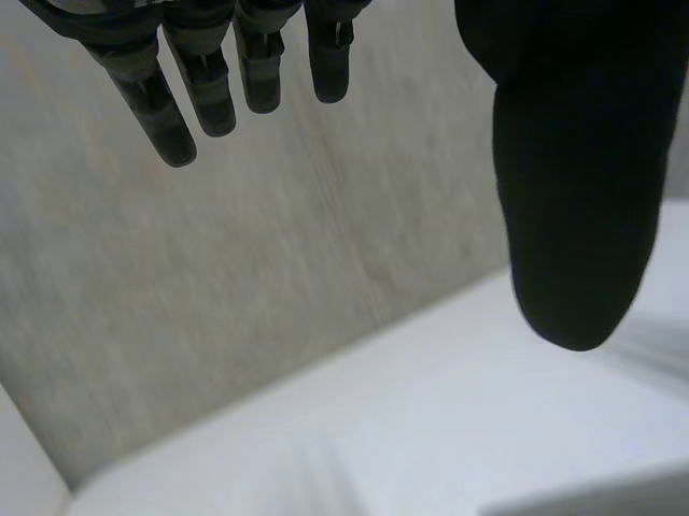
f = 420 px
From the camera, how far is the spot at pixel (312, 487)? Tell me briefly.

Maybe 504mm.

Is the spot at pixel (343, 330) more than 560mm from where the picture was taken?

yes

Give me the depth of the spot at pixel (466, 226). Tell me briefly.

Estimated at 807mm.

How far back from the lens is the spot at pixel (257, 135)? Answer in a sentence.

That's 684mm.

